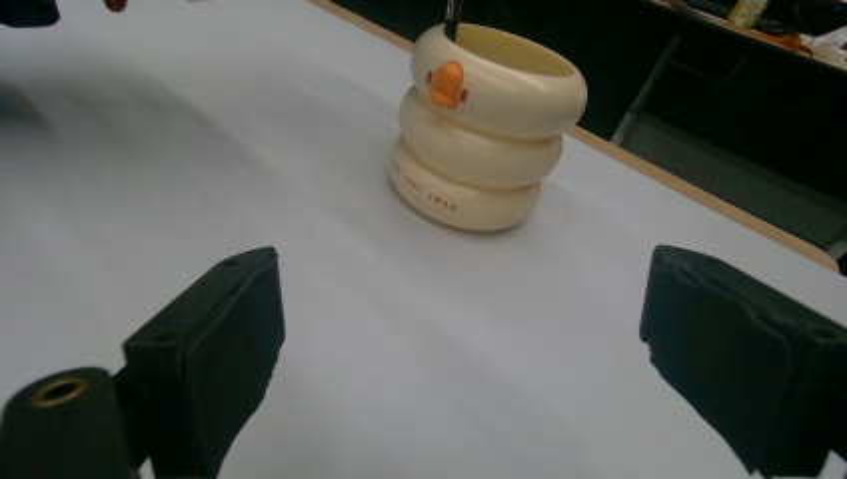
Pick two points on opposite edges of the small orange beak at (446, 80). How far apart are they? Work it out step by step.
Real size ~ 2.1 cm
Edge pixels: (446, 62), (446, 106)
Size in the image = 106 - 62 = 44 px
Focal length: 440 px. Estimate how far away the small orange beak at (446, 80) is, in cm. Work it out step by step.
Depth = focal length * real size / size in the image = 440 * 2.1 / 44 = 21.0 cm
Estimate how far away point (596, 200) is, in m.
0.35
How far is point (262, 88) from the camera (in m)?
0.35
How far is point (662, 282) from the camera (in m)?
0.09
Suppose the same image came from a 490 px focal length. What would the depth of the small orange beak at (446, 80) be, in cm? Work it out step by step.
Depth = focal length * real size / size in the image = 490 * 2.1 / 44 = 23.4 cm
